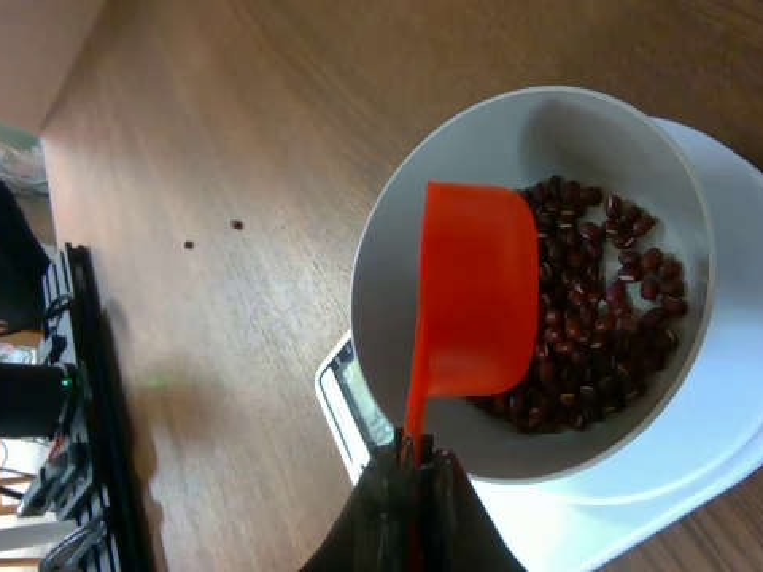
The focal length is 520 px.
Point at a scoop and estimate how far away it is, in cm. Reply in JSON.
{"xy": [479, 239], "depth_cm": 11.2}
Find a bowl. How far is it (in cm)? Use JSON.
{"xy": [542, 132], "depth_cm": 17.7}
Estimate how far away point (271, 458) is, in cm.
32.7
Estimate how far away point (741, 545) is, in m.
0.176
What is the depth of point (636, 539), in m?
0.176
